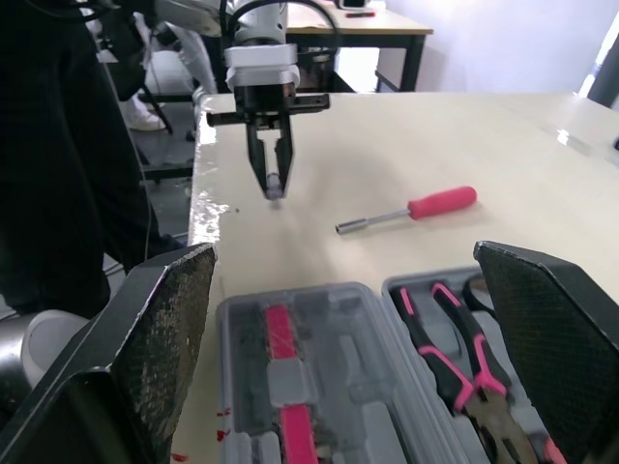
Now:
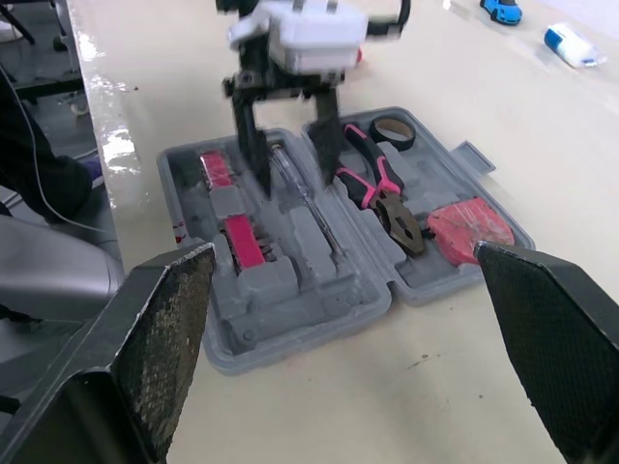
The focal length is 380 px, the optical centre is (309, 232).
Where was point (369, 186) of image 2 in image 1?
[465, 379]
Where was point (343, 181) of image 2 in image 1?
[431, 366]
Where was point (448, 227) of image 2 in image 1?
out of view
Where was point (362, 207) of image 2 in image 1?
[454, 410]
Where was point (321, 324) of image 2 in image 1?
out of view
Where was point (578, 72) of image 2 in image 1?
out of view
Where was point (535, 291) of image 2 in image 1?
on the gripper
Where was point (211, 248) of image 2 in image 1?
on the gripper
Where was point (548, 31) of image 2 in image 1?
out of view
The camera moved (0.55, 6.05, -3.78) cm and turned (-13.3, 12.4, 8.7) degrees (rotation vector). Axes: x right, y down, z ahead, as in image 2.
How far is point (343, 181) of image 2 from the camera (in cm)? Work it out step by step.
Match in image 1: (431, 366)
Lens distortion: small
Without the rotation = (431, 366) rotated by (13.3, -12.4, -8.7) degrees = (352, 257)
Disparity in y = 257 - 181 = 76 px
Pixels from centre = 257 - 232 = 25 px
Depth = (focal length * move down - pixels from centre * move ahead) / disparity = (380 * 6.05 - 25 * (-3.78)) / 76 = (2299 - (-94.5)) / 76 = 2393.5 / 76 = 31.5 cm
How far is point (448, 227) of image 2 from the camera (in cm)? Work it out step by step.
Match in image 1: out of view, so can't triangulate
Depth by eye ≈ 28.3 cm
